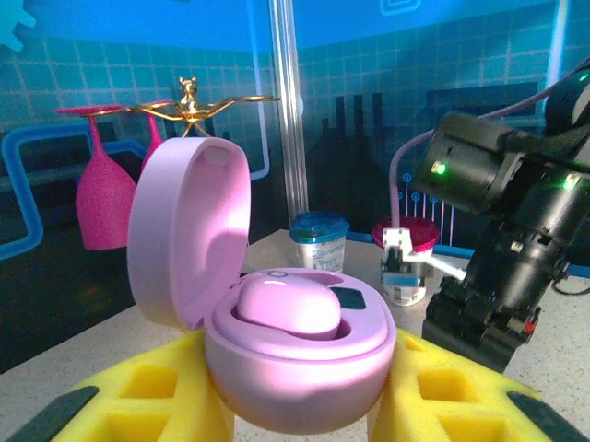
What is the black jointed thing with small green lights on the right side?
A robot arm
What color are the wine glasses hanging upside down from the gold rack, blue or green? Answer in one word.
Pink
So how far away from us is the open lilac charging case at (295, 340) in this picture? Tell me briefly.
Close to 2.3 inches.
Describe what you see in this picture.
Your yellow gripper fingers are around an open lilac case, with pink glasses hanging from a gold rack, two lidded containers and a black robot arm behind it, in front of a blue patterned backdrop.
